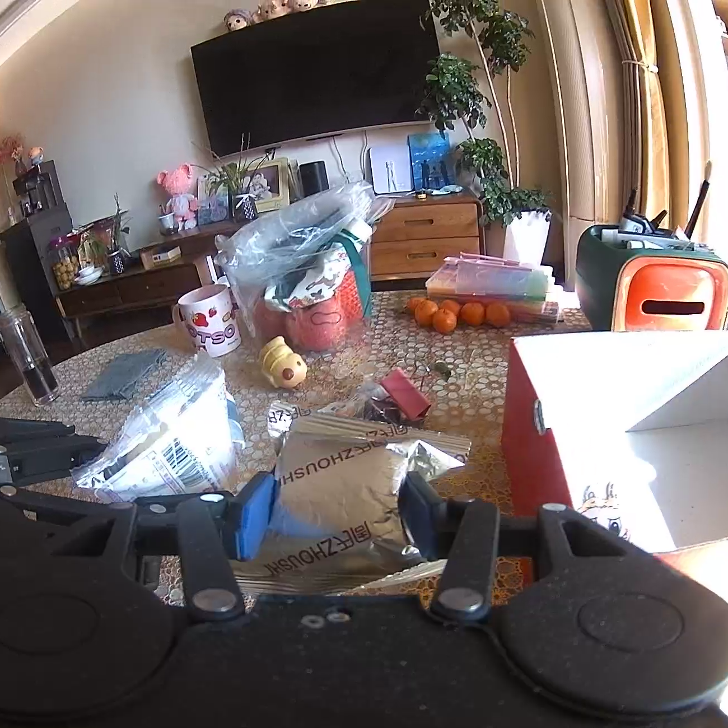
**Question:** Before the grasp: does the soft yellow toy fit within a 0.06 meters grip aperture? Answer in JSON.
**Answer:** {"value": true}

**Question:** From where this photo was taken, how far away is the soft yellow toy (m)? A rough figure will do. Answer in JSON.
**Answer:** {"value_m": 0.48}

